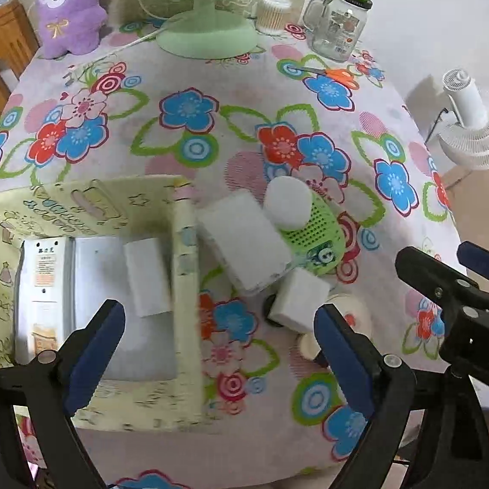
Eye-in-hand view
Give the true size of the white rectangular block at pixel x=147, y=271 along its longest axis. Approximately 2.2 inches.
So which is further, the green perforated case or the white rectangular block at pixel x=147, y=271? That would be the green perforated case.
